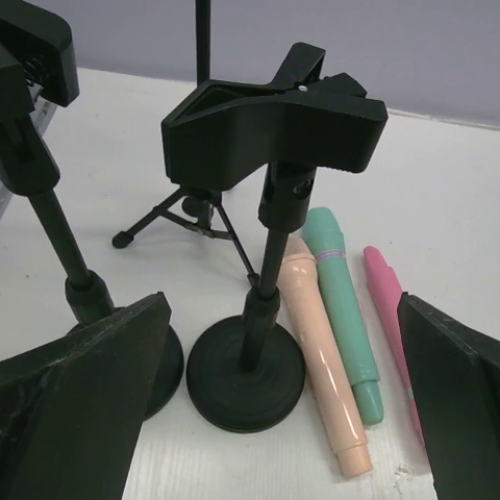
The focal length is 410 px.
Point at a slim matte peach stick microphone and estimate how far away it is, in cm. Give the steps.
Location: (323, 369)
Opposite edges: (305, 362), (339, 352)
Size in the image = √((339 - 305)² + (362 - 352)²) = 35 px
Real size ≈ 3.3 cm
Depth = focal length × real size / size in the image = 410 × 3.3 / 35 = 38.7 cm
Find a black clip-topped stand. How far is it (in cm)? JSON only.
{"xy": [272, 130], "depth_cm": 14.2}
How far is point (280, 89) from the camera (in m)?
0.141
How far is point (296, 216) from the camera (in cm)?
19.1
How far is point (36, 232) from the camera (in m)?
0.427
